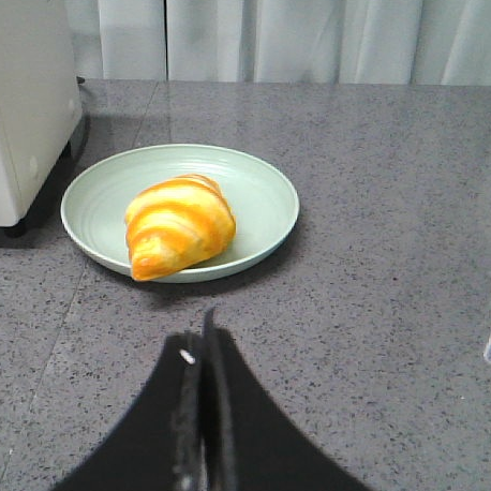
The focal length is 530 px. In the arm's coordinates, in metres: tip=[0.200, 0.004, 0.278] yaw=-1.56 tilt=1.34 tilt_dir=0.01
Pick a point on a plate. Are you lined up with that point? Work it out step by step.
Plate: pixel (263, 188)
Where the gripper would land if lowered straight down: below the image
Gap right in the image ≈ 0.059 m
Gap up in the image ≈ 0.337 m
Image right, in the arm's axes = (cos(yaw), sin(yaw)) = (cos(-1.56), sin(-1.56)) = (0.011, -1.000)
Image up, in the arm's axes = (-sin(yaw), cos(yaw)) = (1.000, 0.011)
Move = gap right * image right + gap up * image up = 0.059 * (0.011, -1.000) + 0.337 * (1.000, 0.011) = (0.338, -0.055) m
Goal = tip + move = (0.200, 0.004) + (0.338, -0.055) = (0.538, -0.051) m
Length of the move = sqrt(0.338^2 + (-0.055)^2) = 0.342 m
Lined up (within 0.02 m)? 0.342 >= 0.02, so no
